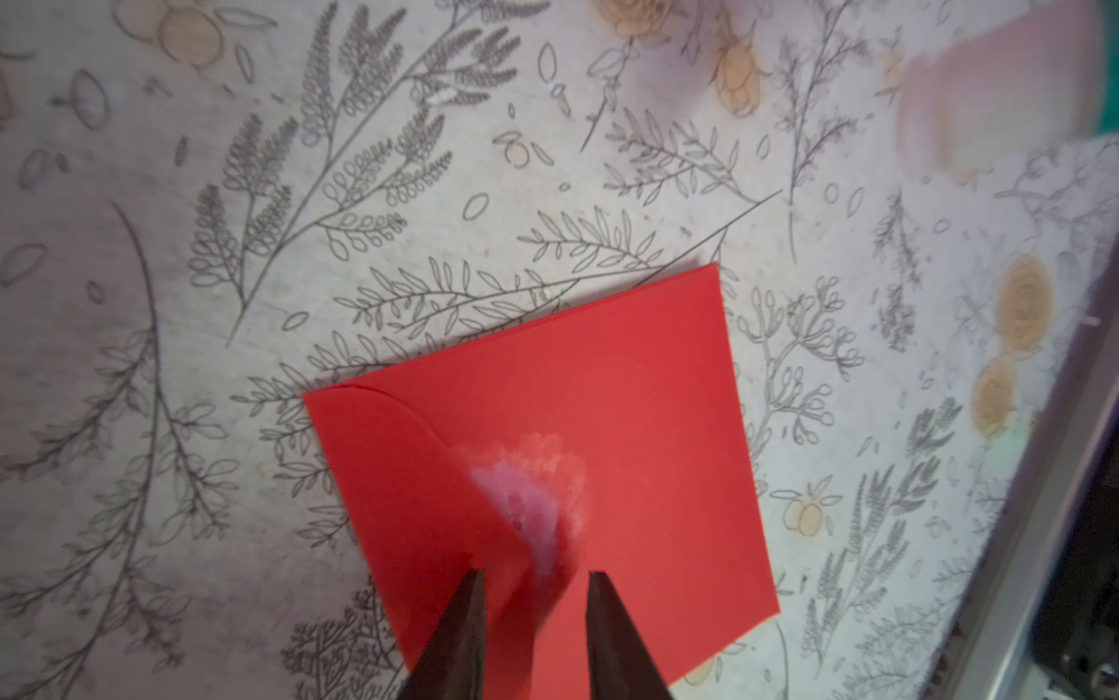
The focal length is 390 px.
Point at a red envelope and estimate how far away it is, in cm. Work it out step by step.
Location: (542, 455)
Endpoints: (372, 575), (747, 455)
Apparent span = √((747 − 372)² + (575 − 455)²) = 394 px
Actual span ≈ 10.6 cm
Distance = focal length × actual span ÷ apparent span = 390 × 10.6 ÷ 394 = 10.5 cm
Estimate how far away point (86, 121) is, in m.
0.071
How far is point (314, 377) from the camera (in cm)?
8.4
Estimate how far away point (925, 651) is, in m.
0.152
